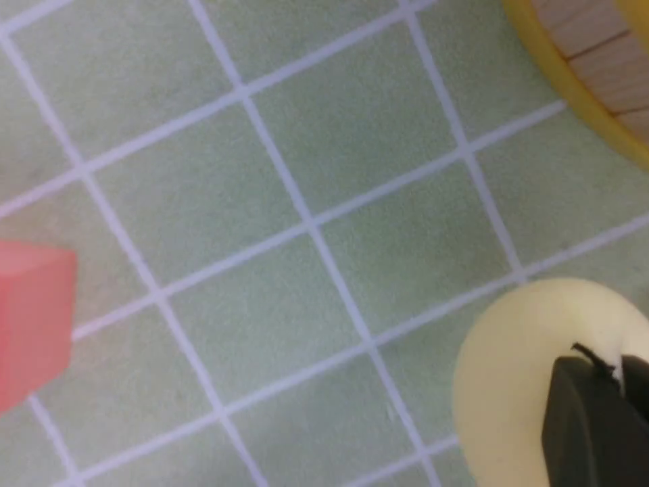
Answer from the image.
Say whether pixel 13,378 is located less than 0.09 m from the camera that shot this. No
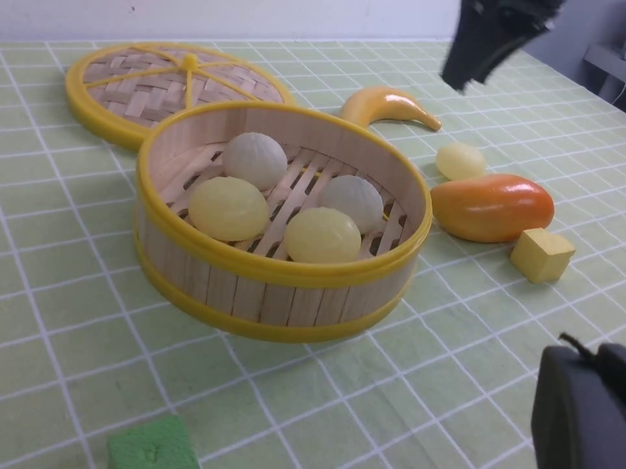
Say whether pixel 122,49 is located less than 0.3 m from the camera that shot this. No
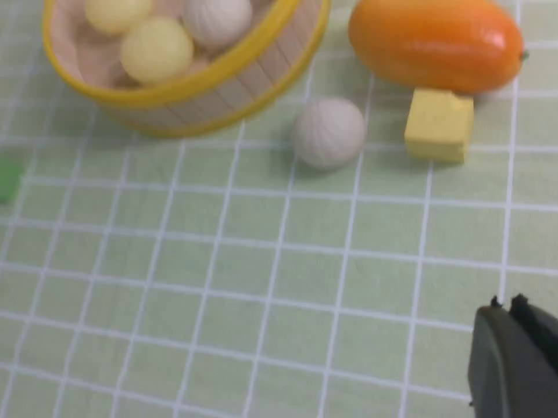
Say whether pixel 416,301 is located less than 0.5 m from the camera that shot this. Yes
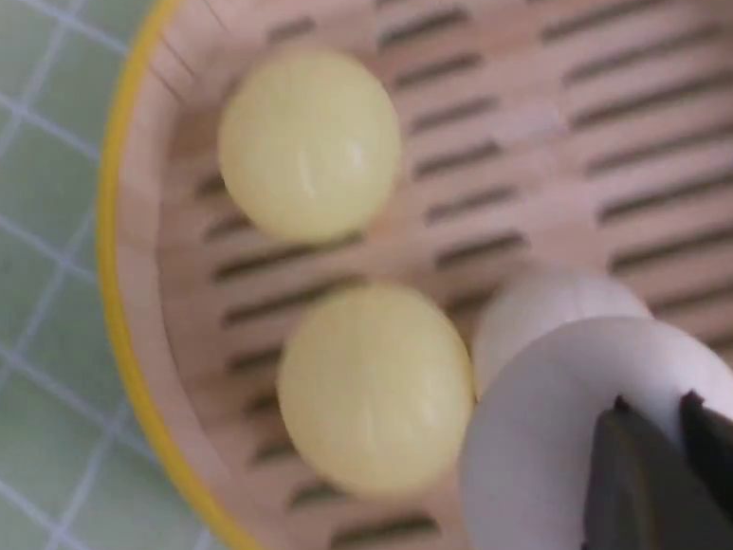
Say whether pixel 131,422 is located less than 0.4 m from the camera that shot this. Yes
